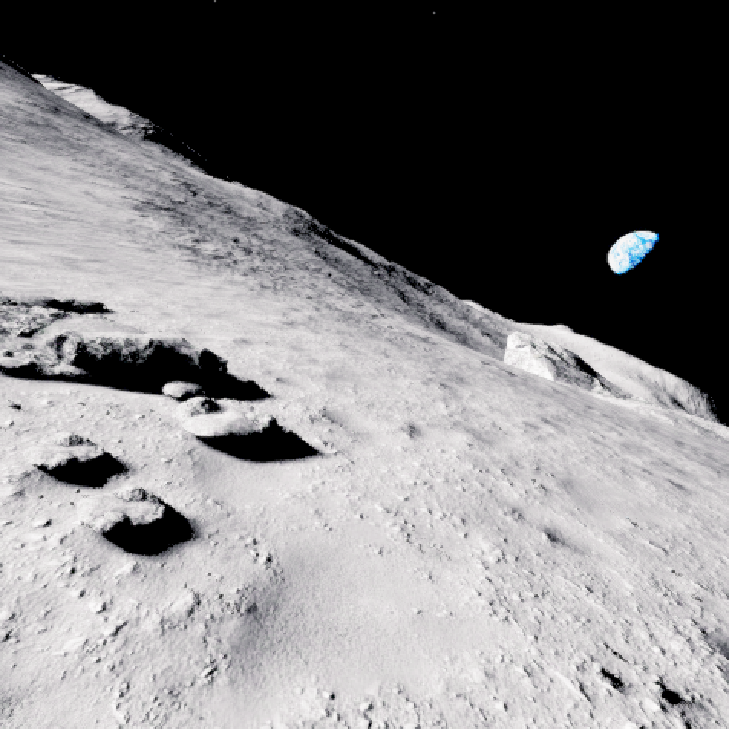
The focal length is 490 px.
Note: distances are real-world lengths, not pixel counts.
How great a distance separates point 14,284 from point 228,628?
950 cm

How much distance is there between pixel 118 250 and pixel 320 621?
18.5 m

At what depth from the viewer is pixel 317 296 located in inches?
1036

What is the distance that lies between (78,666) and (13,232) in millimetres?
17315

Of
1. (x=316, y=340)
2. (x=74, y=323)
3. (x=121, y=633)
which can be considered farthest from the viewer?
(x=316, y=340)

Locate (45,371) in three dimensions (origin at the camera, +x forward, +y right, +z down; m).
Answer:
(5.15, -3.56, 0.08)

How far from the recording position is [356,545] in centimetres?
360

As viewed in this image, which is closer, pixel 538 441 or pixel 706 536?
pixel 706 536

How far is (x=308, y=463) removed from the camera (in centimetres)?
472

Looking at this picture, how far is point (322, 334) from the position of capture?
12.8 m

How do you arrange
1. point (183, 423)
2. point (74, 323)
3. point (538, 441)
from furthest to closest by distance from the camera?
point (538, 441), point (74, 323), point (183, 423)

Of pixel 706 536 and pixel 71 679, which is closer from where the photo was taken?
pixel 71 679

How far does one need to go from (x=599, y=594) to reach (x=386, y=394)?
4.59 m

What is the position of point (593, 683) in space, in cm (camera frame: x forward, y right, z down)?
(291, 128, 181)

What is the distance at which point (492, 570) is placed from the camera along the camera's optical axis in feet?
12.3

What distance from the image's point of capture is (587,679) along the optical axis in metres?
2.93

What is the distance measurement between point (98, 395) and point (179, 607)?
3231mm

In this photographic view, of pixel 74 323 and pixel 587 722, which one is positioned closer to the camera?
pixel 587 722

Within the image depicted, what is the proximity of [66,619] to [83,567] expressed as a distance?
0.39 m

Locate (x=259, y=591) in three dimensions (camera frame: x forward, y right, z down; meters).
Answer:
(2.88, -0.64, 1.35)

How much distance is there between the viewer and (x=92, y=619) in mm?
2376

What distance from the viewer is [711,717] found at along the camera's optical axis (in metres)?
2.92

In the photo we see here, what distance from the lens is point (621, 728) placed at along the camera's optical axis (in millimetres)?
2659
